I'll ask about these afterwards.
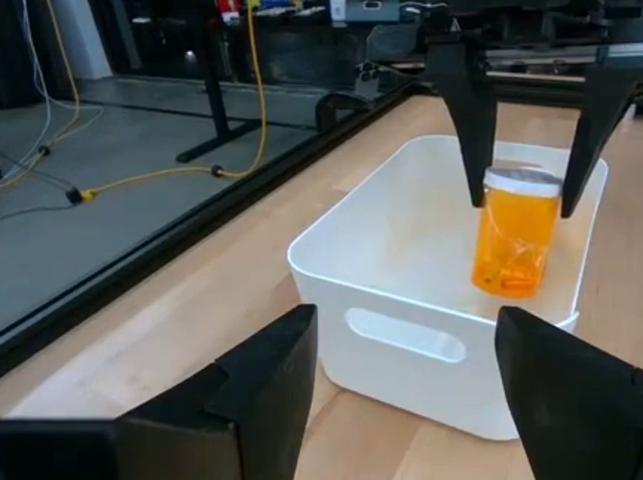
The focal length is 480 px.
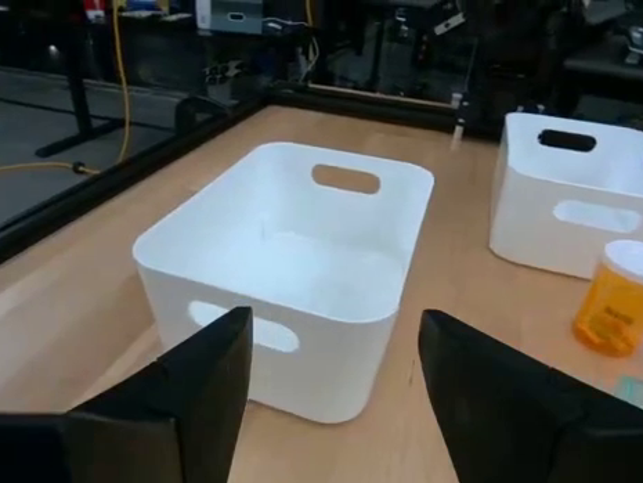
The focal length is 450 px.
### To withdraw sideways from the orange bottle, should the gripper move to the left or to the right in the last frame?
Left.

